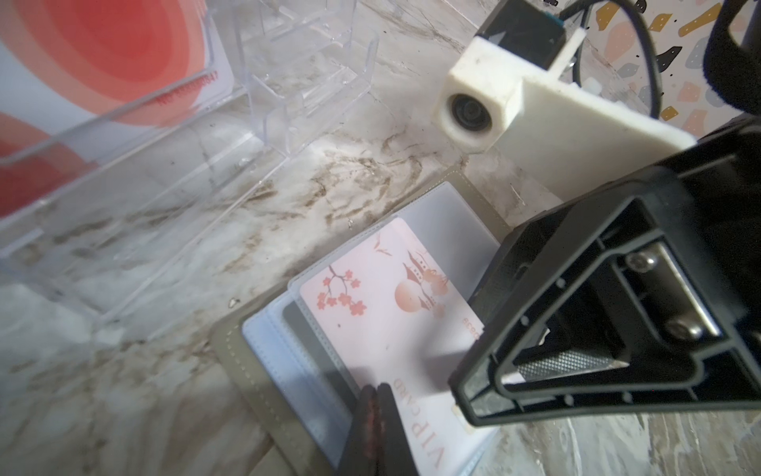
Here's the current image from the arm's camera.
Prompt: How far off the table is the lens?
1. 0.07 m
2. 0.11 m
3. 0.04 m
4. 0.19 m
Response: 2

